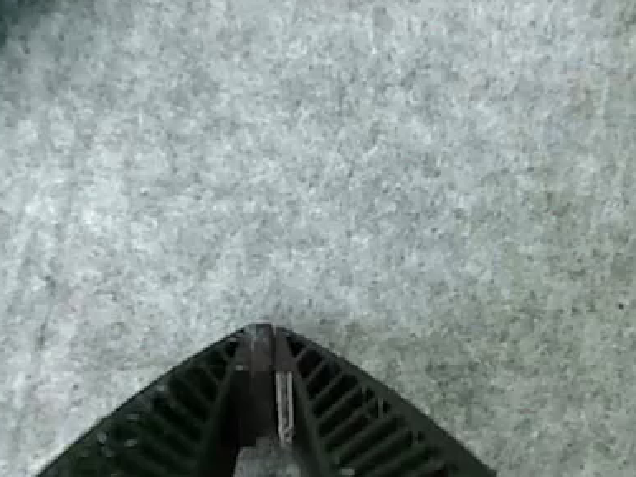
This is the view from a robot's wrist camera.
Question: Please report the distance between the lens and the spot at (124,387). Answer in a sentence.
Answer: By my estimate, the spot at (124,387) is 125 mm from the camera.

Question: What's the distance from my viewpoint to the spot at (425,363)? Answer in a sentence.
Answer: The estimated depth of the spot at (425,363) from the camera is 123 mm.

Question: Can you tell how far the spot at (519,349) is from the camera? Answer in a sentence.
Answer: The spot at (519,349) has a depth from the camera of 122 mm.

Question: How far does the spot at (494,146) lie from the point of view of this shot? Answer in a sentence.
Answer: The spot at (494,146) lies at roughly 121 mm from the camera.

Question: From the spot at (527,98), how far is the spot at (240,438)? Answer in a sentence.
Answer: The Euclidean distance from the spot at (527,98) to the spot at (240,438) measures 70 mm.

